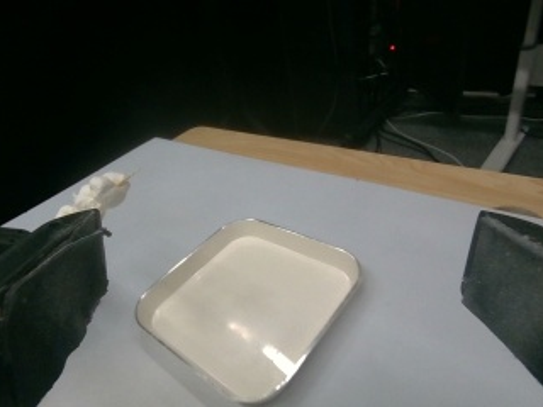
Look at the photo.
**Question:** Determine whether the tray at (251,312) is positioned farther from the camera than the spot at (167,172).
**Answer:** No.

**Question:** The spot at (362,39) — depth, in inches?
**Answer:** 62.8 in.

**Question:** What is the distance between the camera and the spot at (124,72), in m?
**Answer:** 0.981 m.

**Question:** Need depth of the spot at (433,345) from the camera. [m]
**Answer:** 0.255 m.

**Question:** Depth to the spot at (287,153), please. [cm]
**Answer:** 56.4 cm.

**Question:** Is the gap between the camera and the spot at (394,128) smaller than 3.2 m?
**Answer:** Yes.

